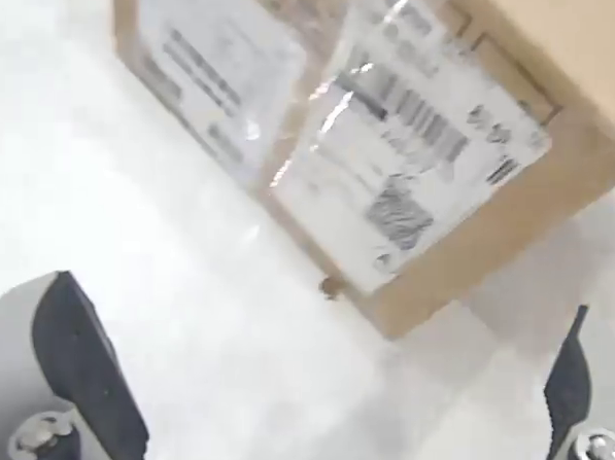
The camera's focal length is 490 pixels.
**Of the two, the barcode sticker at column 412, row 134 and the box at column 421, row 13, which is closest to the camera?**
box

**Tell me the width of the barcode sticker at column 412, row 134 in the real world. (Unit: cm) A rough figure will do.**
8

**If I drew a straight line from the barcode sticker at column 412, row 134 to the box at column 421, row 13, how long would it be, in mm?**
41

